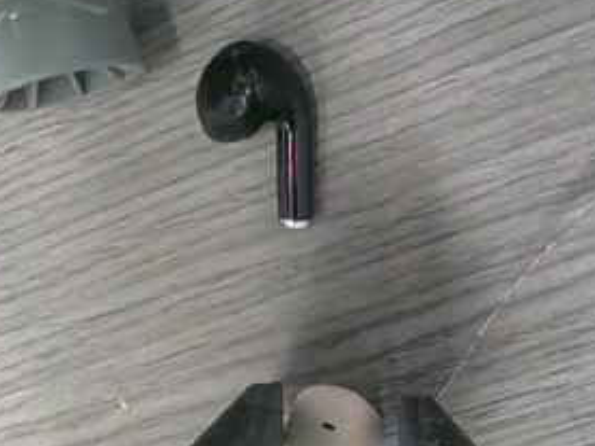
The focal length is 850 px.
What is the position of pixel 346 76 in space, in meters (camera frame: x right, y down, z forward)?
(0.009, -0.025, 0.147)

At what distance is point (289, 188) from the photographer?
0.147m

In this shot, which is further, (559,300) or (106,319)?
(106,319)

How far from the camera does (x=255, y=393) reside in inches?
5.65

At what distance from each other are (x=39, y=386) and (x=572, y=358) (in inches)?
4.03

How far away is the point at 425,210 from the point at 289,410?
0.043m

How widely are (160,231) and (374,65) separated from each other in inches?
1.93

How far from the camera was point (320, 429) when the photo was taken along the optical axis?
0.143 meters

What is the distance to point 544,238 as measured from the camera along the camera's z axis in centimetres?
14.2

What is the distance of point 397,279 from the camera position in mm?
149

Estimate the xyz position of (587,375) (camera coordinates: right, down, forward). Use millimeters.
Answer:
(51, 27, 143)

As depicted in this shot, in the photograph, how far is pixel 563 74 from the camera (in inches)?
5.45

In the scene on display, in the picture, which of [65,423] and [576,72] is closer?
[576,72]

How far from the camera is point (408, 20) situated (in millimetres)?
144

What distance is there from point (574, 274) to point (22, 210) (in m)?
0.102

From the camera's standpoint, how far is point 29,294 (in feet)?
0.545

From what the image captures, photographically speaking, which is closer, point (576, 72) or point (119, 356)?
point (576, 72)

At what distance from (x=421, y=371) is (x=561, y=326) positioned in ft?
0.085

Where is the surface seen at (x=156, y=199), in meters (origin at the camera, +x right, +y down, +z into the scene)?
(-0.026, -0.004, 0.158)

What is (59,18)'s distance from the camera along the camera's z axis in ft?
0.438
